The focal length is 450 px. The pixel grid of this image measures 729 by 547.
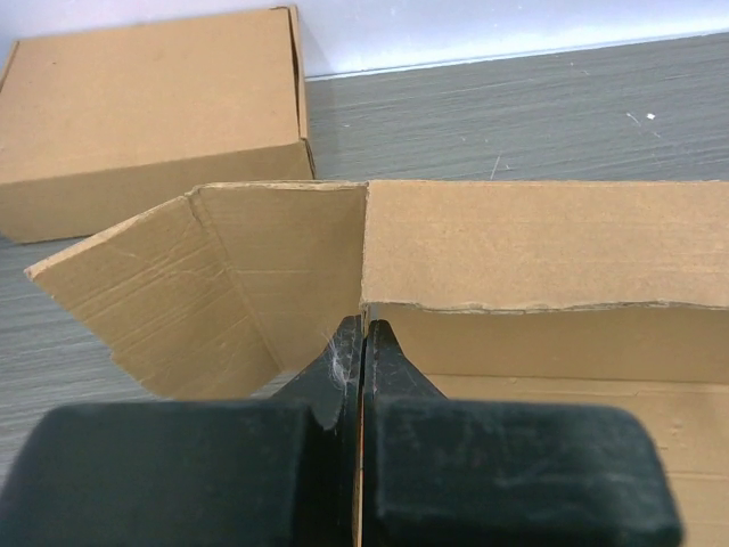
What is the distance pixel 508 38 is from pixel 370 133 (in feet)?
0.632

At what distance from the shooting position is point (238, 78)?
1.210ft

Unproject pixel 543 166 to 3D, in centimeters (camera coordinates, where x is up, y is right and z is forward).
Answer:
(9.5, 15.6, 38.8)

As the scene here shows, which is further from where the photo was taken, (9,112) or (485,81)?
(485,81)

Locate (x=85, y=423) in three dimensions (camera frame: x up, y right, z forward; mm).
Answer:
(-11, -21, 34)

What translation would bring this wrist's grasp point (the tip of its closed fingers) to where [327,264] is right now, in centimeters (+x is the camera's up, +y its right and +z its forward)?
(2.1, -1.3, 3.2)

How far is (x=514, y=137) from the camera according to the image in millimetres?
407

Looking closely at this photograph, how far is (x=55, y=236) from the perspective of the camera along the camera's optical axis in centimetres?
36.7

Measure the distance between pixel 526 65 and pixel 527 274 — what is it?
1.375 feet

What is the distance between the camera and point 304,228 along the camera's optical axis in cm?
16.6

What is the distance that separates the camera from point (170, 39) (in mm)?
401

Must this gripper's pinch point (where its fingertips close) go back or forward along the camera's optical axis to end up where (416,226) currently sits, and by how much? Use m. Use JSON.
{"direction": "back", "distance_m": 0.021}

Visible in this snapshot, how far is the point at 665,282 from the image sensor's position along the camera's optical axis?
0.112m

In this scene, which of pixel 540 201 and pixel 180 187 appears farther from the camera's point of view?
pixel 180 187

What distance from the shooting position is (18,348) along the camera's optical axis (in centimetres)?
32.5

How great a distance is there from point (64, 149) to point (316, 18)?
0.839 ft

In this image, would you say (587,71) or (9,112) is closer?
(9,112)

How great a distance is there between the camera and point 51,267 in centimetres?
14.0

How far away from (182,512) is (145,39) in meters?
0.477

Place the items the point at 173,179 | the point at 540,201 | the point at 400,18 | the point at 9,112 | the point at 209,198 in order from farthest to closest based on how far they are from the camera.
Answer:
the point at 400,18
the point at 9,112
the point at 173,179
the point at 209,198
the point at 540,201

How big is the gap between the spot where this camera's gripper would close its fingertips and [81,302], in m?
0.096

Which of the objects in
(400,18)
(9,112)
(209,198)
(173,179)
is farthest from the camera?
(400,18)

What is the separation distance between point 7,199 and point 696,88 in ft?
2.011

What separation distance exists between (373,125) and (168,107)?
0.585 feet

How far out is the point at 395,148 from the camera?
15.98 inches

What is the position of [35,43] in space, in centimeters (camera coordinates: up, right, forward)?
(21.3, -30.3, 40.6)

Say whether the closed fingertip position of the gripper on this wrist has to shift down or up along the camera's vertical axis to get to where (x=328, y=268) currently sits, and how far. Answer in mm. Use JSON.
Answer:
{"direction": "up", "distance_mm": 20}
